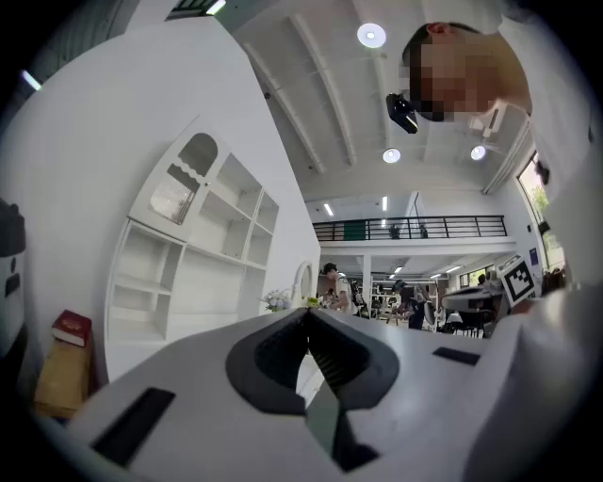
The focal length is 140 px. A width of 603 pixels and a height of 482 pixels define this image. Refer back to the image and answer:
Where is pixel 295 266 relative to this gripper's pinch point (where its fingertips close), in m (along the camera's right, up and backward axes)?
(-0.151, -0.354, -1.996)

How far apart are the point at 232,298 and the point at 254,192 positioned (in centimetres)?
94.4

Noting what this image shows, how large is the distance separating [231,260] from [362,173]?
5.88 m

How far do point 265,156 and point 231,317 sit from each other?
1705 millimetres

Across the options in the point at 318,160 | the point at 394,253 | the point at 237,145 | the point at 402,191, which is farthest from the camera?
the point at 318,160

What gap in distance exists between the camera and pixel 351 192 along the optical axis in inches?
203.73

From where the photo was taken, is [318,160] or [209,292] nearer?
[209,292]

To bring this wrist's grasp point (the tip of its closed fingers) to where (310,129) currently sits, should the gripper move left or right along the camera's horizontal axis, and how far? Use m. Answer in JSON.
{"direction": "right", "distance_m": 0.185}

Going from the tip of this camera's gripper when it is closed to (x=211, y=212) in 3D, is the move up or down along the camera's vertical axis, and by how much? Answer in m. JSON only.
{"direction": "up", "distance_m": 0.258}

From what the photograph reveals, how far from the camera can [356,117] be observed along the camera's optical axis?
3601 mm

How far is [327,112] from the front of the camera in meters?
3.60

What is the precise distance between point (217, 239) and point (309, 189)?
540.5cm

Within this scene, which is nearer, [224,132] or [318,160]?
[224,132]

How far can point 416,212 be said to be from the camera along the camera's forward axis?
15.461ft

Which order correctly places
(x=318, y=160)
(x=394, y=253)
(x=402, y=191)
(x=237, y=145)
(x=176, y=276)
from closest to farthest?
(x=176, y=276) < (x=237, y=145) < (x=394, y=253) < (x=402, y=191) < (x=318, y=160)

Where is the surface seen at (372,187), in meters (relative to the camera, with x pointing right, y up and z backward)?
(2.575, 1.988, -4.927)

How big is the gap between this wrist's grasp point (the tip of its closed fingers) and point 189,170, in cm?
83.2

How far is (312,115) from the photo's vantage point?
3743 mm

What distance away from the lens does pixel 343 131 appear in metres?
4.08

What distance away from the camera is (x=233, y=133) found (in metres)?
1.04

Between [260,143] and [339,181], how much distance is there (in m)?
4.70

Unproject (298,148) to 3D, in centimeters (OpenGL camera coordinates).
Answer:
(-24.9, 342.0, -474.3)

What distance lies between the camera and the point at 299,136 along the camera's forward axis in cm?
436.7

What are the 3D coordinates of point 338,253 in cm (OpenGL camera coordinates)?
(111.5, -45.7, -459.0)

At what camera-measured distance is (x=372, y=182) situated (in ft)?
16.32

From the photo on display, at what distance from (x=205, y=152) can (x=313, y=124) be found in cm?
492.3

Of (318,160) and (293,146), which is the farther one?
(318,160)
